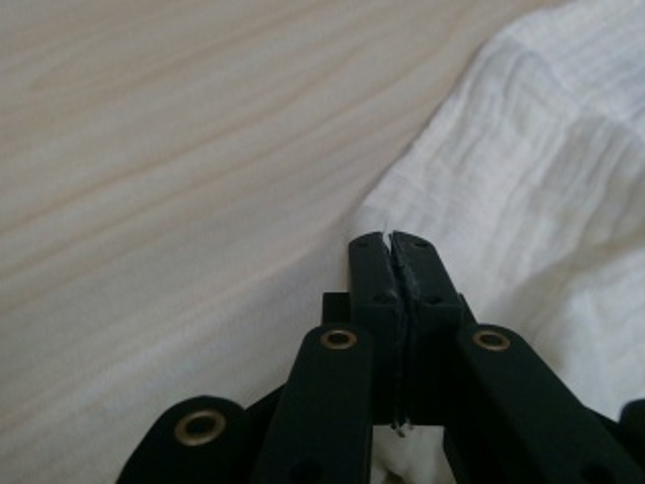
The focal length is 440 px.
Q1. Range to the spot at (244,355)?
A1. 12.0 centimetres

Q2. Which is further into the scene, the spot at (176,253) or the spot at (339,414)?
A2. The spot at (176,253)

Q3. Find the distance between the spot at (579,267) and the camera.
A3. 13.1 centimetres

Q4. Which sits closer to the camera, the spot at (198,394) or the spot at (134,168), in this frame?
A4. The spot at (198,394)

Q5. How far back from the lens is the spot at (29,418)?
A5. 11.3 centimetres

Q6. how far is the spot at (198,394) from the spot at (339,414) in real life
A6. 7.1 centimetres

